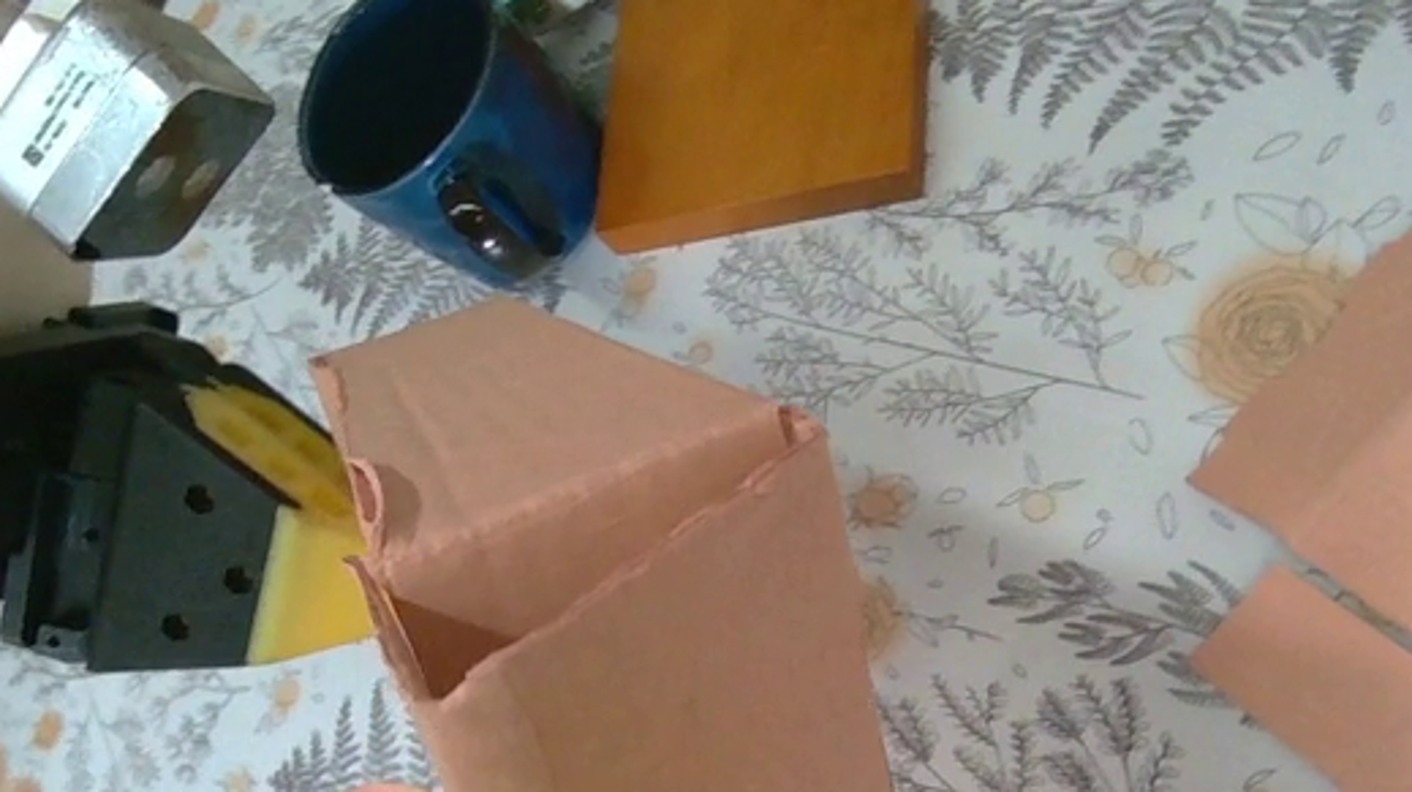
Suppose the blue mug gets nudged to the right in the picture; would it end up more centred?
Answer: yes
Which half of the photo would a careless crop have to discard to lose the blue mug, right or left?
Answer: left
